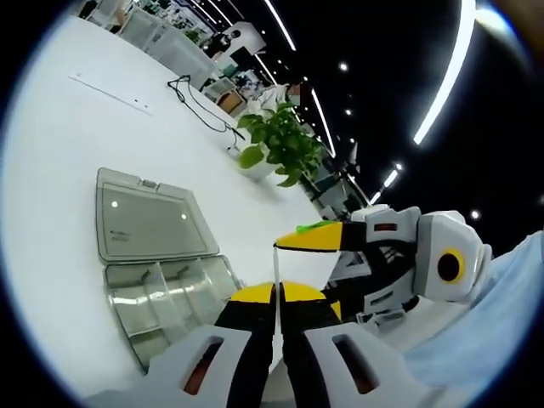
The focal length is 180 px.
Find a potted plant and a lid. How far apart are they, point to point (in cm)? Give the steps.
Potted plant: pixel (282, 144), depth ≈ 59.7 cm
Lid: pixel (148, 220), depth ≈ 17.1 cm
Offset across the image ≈ 28.0 cm
Depth offset = 59.7 - 17.1 = 42.6 cm
Distance = √(offset across the image² + depth offset²) = √(28.0² + 42.6²) = 51.0 cm
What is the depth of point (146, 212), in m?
0.18
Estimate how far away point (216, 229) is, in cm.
32.0
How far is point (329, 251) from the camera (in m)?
0.12
